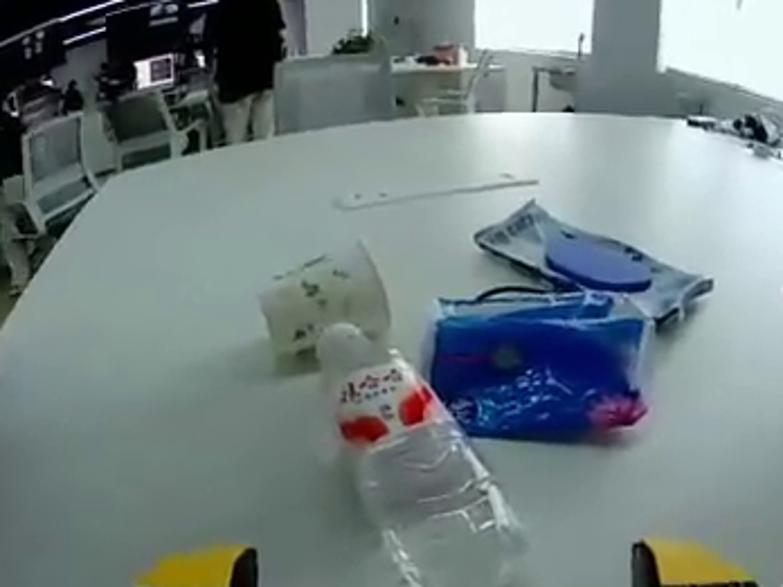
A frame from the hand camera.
the red-and-white label z distance from camera ... 22 cm
the red-and-white label aperture needed ... 4 cm
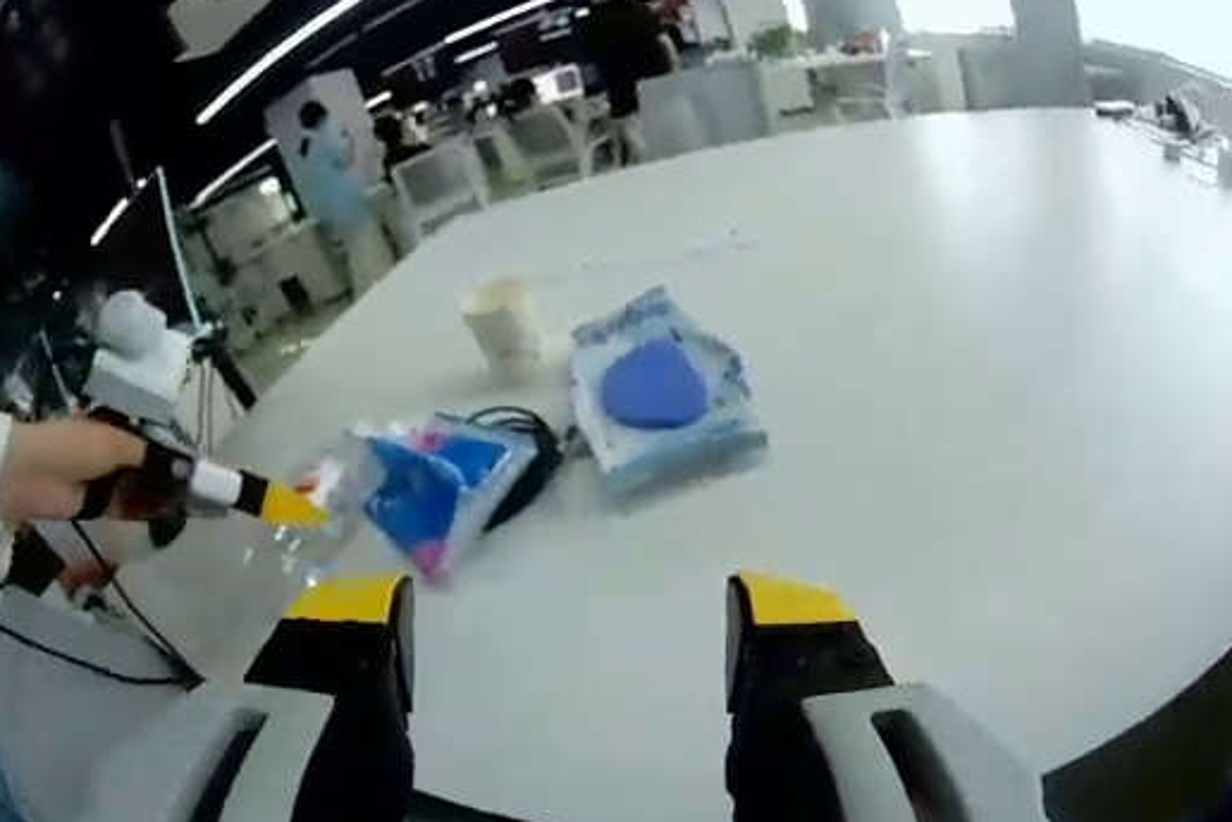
the cup @ <495, 309> z distance from camera ... 42 cm
the cup @ <495, 309> aperture needed ... 6 cm
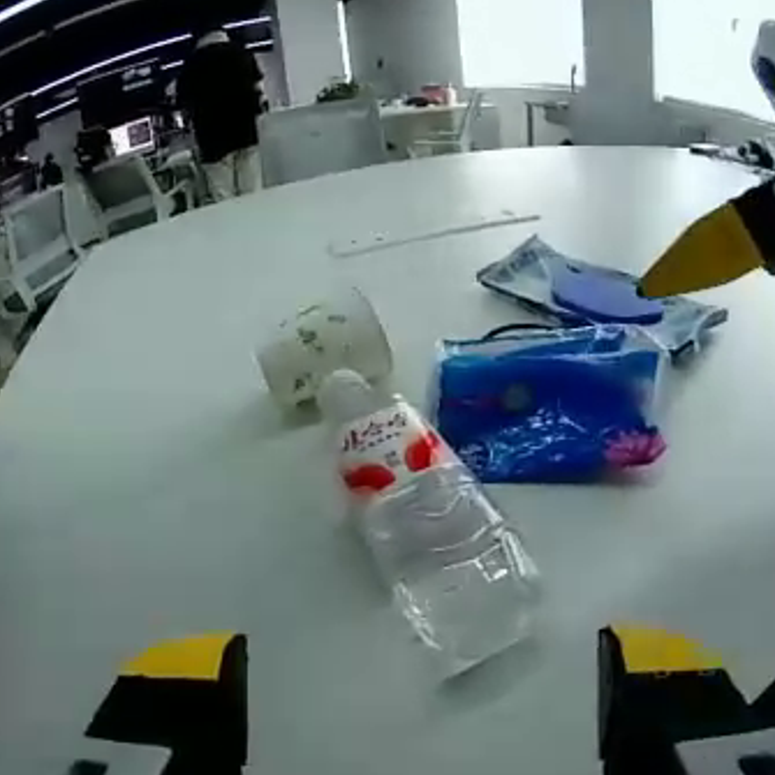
the red-and-white label z distance from camera ... 21 cm
